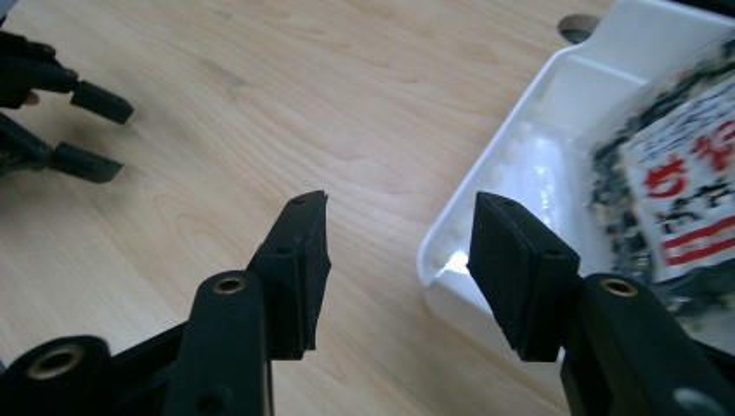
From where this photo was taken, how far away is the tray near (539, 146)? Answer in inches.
11.4 in.

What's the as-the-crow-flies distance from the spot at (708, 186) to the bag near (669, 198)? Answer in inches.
0.7 in.

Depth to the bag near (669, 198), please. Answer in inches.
8.0 in.

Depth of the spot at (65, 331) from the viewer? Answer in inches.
9.8 in.

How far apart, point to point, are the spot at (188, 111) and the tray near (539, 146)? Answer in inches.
11.9 in.

